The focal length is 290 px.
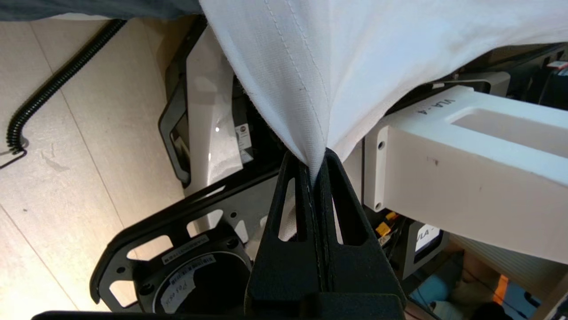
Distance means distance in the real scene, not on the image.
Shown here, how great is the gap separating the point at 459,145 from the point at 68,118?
2.505 feet

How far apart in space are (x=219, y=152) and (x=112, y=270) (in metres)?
0.395

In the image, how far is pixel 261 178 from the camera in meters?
0.264

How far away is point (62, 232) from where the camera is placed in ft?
2.478

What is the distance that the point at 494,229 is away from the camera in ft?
0.889

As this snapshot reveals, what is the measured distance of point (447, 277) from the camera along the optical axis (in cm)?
109.6

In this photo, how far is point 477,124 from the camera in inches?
13.53

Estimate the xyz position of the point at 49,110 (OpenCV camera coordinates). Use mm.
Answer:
(-512, -121, 629)

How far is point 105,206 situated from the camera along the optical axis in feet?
2.589

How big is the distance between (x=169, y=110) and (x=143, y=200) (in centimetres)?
41.4

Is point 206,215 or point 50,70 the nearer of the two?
point 206,215

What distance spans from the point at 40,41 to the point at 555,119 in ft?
2.766

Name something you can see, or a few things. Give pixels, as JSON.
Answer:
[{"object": "T-shirt", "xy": [355, 58]}]

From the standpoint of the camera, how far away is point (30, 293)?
77.8 centimetres

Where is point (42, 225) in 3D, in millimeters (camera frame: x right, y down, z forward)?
(-603, 150, 722)

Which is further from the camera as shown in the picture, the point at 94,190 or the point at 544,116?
the point at 94,190

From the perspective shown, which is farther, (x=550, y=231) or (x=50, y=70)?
(x=50, y=70)

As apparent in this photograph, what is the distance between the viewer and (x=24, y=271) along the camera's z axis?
0.744 meters
